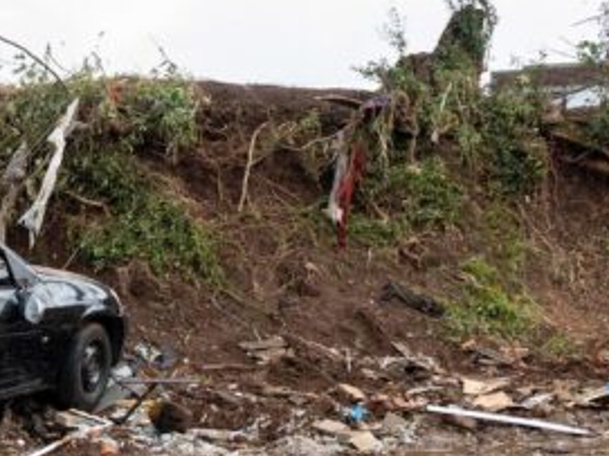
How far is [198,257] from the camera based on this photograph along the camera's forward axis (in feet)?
36.7

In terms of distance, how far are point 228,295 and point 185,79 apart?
9.54 feet

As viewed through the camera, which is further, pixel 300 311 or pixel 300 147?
pixel 300 147

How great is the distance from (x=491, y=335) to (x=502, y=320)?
0.46 meters

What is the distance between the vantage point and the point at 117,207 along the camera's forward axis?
37.5 feet

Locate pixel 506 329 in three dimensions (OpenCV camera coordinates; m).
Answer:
(2.04, 1.03, 11.46)

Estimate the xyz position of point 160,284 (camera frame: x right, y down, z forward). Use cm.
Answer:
(-141, 55, 1070)

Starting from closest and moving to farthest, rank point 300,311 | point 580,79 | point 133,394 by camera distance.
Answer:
point 133,394, point 300,311, point 580,79

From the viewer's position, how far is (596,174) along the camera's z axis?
15.5 metres

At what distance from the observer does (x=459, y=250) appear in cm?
1302

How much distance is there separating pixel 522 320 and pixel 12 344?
20.9 ft

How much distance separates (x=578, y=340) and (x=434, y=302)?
59.3 inches

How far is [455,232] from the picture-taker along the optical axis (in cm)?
1329

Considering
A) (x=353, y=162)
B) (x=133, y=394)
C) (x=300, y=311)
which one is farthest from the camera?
(x=353, y=162)

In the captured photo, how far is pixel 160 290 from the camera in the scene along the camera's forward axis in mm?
10640

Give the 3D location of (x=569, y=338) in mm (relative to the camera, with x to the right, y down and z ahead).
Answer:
(2690, 1133, 11598)

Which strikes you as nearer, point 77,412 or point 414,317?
point 77,412

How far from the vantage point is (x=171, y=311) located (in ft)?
34.2

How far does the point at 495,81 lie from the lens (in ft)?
50.5

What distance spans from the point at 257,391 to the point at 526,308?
437 centimetres

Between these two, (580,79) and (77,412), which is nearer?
(77,412)

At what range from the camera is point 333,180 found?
13.1 metres

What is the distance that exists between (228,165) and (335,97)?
6.27 feet
